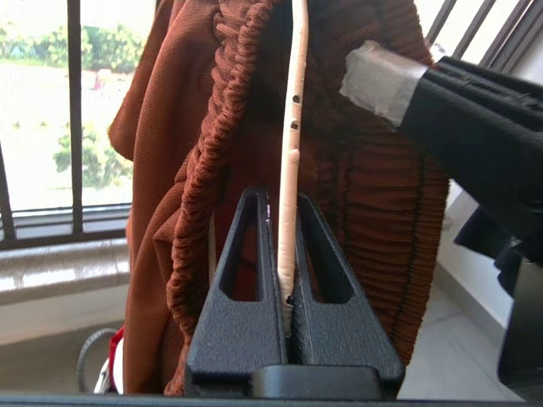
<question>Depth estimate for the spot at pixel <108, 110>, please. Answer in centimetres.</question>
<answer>65.6 cm</answer>
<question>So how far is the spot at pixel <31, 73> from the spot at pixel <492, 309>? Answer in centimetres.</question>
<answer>159.6 cm</answer>
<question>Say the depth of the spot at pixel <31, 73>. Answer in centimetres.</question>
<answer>55.0 cm</answer>
